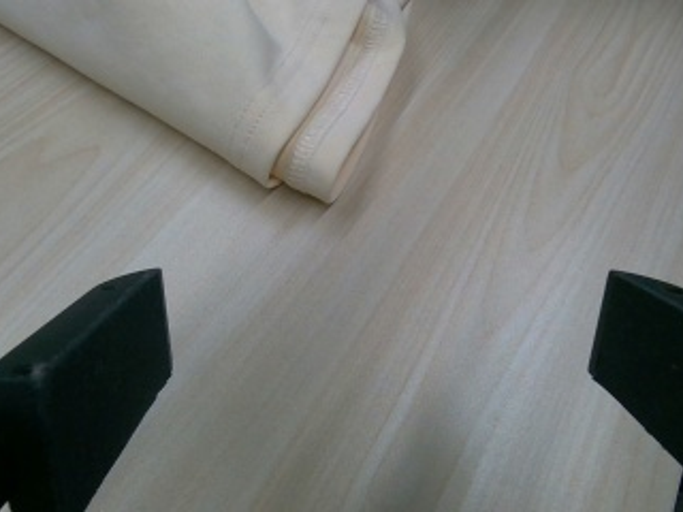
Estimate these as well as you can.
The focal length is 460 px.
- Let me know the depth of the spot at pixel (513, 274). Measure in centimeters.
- Around 16.6 cm.
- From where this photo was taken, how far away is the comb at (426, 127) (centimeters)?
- Not found.
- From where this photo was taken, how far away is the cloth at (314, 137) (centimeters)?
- Around 16.6 cm.
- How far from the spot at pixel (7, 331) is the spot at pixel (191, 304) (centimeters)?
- Around 6.1 cm.
